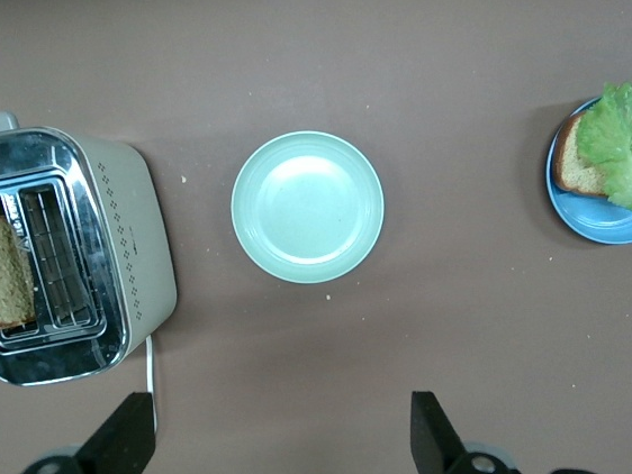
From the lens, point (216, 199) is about 0.590 meters away.
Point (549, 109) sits 0.581 meters from the camera.
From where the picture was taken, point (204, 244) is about 0.598 meters away.
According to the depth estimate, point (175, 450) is 0.636 meters from the camera.
